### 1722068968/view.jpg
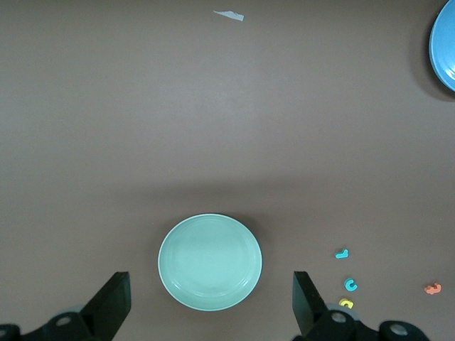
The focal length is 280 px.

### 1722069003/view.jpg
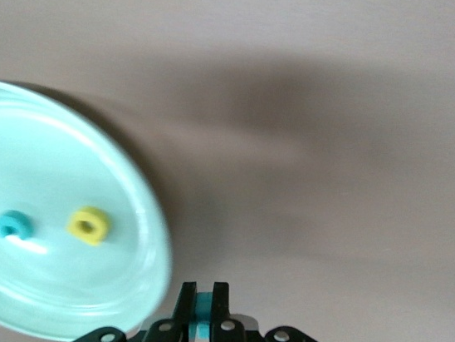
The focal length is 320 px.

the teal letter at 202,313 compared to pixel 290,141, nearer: The teal letter at 202,313
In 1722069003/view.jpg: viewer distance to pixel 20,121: 7.7 in
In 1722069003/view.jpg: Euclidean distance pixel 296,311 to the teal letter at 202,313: 4.9 in
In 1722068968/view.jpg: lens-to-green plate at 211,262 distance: 21.5 in
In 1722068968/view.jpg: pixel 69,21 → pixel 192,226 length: 16.8 in
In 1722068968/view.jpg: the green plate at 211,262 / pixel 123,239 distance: 7.0 in
